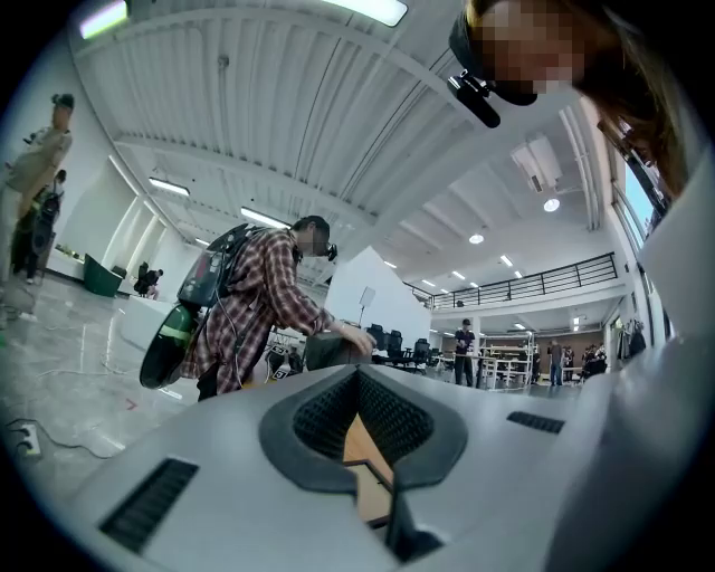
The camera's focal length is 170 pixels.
Give the depth of the point at (x=413, y=196) relative to the camera. Use feet.

6.3 ft.

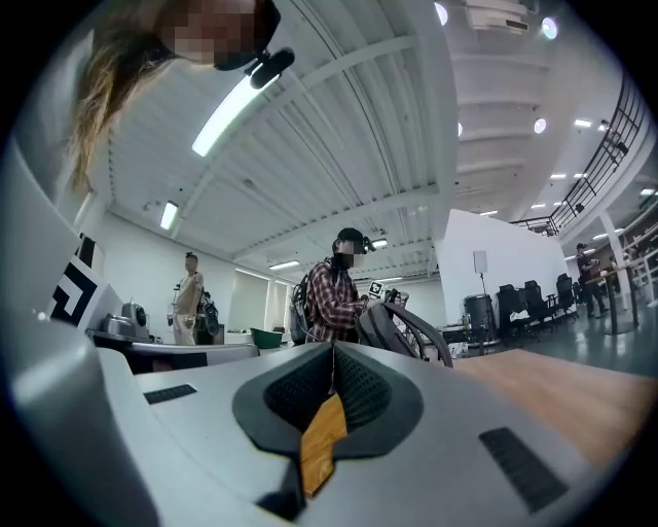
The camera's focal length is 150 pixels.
Give the depth of the point at (x=203, y=215) relative to the camera. Use feet.

8.8 ft.

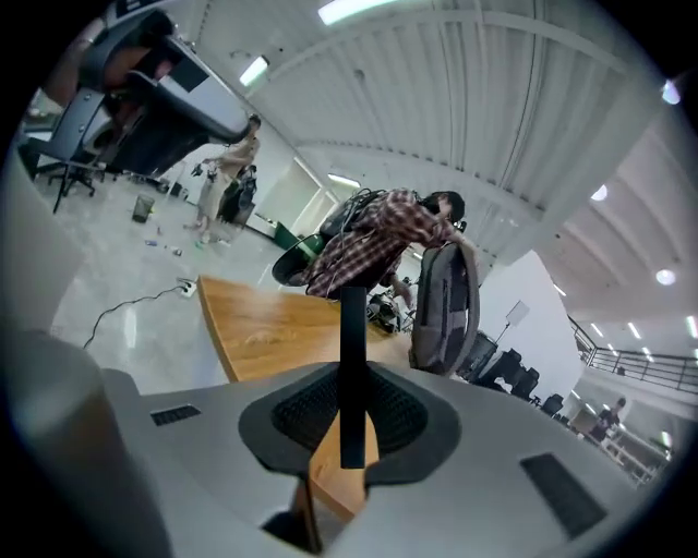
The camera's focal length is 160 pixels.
Give the depth of the point at (x=245, y=355) relative to the camera. Use feet.

0.6 ft.

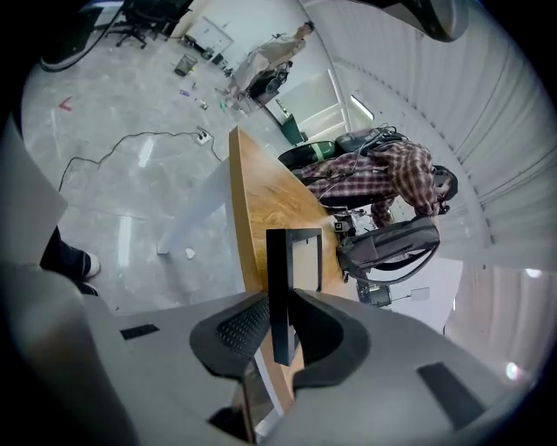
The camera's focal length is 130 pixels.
Give the depth of the point at (x=313, y=125) relative to the camera. Use feet.

15.3 ft.

